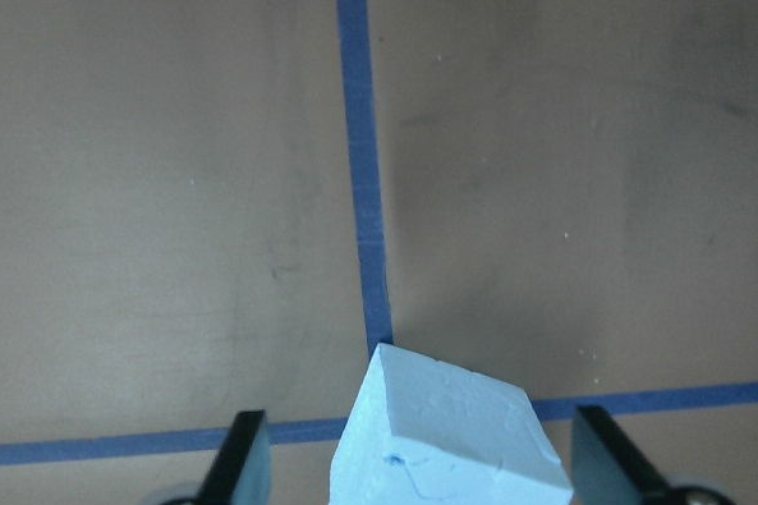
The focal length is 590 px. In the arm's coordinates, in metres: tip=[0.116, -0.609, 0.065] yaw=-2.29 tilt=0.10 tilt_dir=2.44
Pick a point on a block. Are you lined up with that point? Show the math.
Block: at (446, 451)
Going straight down, the gripper lands at: (405, 333)
Gap right in the image ~ 0.008 m
Gap up in the image ~ -0.013 m
Image right, in the arm's axes = (cos(yaw), sin(yaw)) = (cos(-2.29), sin(-2.29)) = (-0.659, -0.752)
Image up, in the arm's axes = (-sin(yaw), cos(yaw)) = (0.752, -0.659)
Move = gap right * image right + gap up * image up = 0.008 * (-0.659, -0.752) + (-0.013) * (0.752, -0.659) = (-0.015, 0.003) m
Target = tip + move = (0.116, -0.609) + (-0.015, 0.003) = (0.101, -0.606) m
Length of the move = sqrt((-0.015)**2 + 0.003**2) = 0.015 m
Lined up (within 0.02 m)? 0.015 < 0.02, so yes
